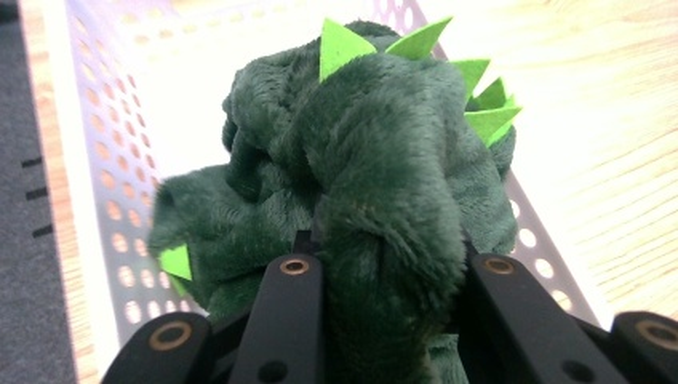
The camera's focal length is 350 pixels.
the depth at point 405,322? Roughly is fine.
about 7 centimetres
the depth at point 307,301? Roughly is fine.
about 6 centimetres
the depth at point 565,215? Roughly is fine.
about 22 centimetres
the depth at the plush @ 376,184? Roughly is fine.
about 7 centimetres
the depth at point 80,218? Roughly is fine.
about 13 centimetres
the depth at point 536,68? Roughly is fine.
about 26 centimetres
